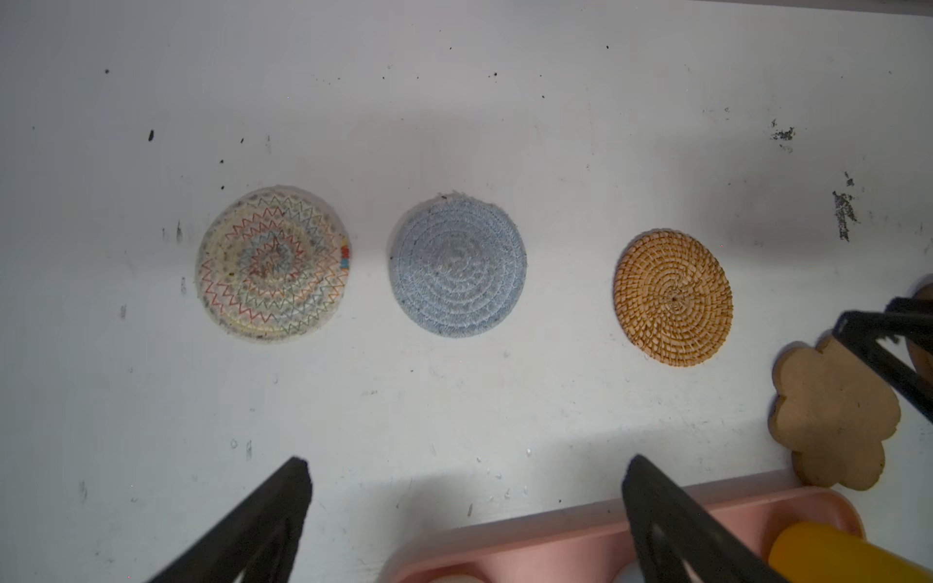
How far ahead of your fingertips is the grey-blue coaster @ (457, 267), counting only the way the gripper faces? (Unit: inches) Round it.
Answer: 7
